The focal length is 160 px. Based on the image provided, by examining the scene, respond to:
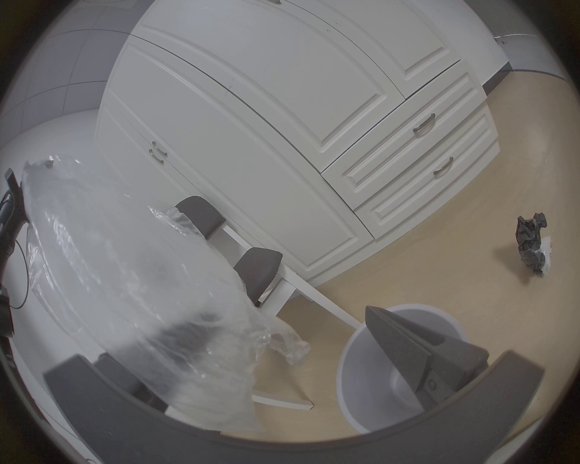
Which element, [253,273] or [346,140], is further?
[346,140]

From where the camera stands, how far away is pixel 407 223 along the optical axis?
0.568m

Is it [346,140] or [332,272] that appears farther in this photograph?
[332,272]

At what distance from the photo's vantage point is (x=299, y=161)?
1.664ft

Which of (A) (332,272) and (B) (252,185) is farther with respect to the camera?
(A) (332,272)

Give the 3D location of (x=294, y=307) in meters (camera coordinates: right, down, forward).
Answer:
(0.025, 0.435, 0.860)

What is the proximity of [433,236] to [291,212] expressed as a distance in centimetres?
57.2

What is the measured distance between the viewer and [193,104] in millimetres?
423

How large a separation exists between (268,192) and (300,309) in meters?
0.624

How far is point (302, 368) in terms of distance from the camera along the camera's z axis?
1.663 ft

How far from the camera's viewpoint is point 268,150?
0.500 meters

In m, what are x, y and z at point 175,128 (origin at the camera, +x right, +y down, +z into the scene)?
(-0.464, -0.423, 0.475)

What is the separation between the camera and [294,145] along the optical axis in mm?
481

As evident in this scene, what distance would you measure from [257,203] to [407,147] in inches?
23.06

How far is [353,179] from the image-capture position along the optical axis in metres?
0.499

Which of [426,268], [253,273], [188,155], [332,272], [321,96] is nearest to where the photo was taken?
[253,273]

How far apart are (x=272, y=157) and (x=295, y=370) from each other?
2.755ft

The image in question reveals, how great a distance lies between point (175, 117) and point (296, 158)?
531 mm

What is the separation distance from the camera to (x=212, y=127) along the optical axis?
1.543 ft

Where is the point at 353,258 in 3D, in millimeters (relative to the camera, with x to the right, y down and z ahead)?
(301, 122, 700)

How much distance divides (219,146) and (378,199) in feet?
2.049

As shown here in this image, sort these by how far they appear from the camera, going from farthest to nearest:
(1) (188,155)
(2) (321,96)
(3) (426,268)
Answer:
(1) (188,155) > (3) (426,268) > (2) (321,96)

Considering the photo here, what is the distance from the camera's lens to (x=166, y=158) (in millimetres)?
548
